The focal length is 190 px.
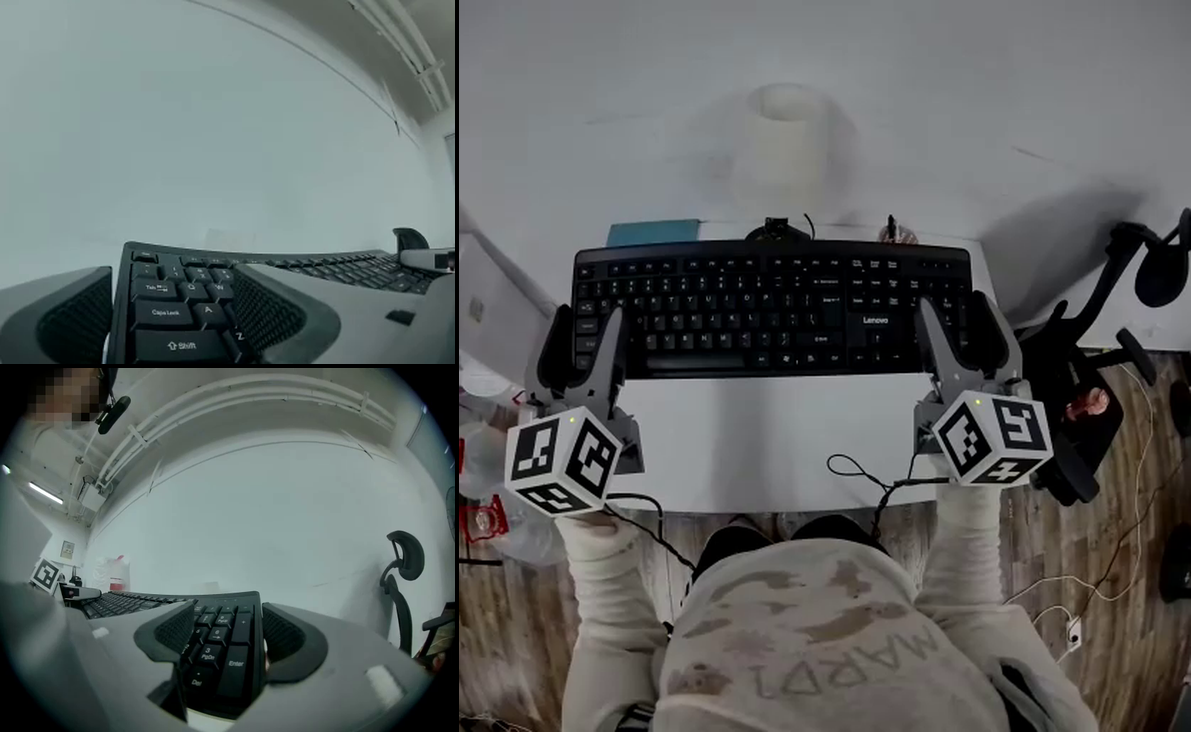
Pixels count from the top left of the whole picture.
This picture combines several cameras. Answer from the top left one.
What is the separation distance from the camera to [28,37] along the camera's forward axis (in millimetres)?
348

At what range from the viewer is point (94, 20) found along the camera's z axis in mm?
483

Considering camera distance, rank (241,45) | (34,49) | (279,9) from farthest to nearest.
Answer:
(279,9), (241,45), (34,49)

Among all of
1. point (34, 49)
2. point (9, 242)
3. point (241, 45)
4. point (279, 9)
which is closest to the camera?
point (9, 242)

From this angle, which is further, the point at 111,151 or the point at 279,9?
the point at 279,9

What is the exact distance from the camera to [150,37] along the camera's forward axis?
1.896 ft

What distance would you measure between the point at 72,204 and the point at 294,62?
46.61 inches

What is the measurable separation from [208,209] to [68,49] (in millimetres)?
732

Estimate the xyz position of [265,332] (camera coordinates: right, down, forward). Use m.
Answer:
(0.019, 0.063, 0.071)

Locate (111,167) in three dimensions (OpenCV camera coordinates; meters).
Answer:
(-0.304, -0.036, 0.444)

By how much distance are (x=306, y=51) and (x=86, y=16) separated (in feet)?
3.945

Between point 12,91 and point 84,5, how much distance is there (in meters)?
0.511

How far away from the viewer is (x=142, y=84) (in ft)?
1.736

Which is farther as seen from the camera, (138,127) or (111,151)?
(138,127)

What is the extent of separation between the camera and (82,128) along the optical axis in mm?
419

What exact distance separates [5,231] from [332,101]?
150.2 centimetres

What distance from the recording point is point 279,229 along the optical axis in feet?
2.152

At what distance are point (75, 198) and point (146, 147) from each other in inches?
9.45

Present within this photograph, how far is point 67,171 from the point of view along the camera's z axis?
38.5 centimetres

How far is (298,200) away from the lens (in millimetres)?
723

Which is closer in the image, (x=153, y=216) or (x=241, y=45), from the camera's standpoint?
(x=153, y=216)

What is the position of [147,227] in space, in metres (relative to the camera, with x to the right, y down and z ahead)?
(-0.204, 0.123, 0.462)

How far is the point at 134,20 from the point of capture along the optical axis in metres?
0.563
